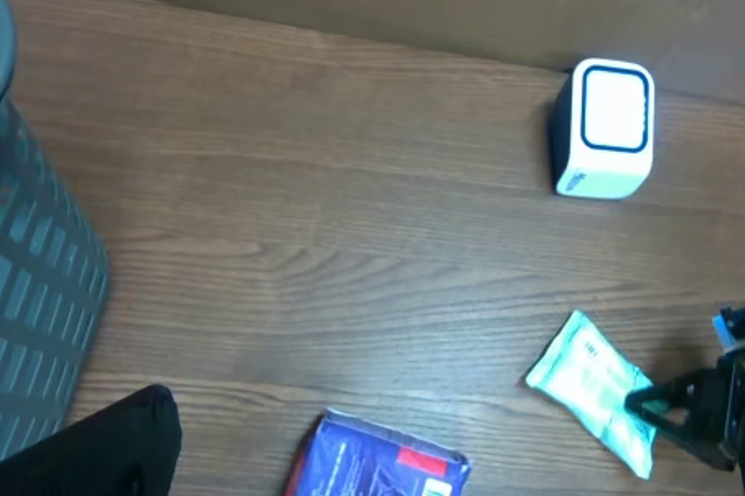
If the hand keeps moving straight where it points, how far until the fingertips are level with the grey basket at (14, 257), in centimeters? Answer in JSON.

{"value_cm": 17.8}

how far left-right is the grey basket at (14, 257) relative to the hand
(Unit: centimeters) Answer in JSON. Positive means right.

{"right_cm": -23.6}

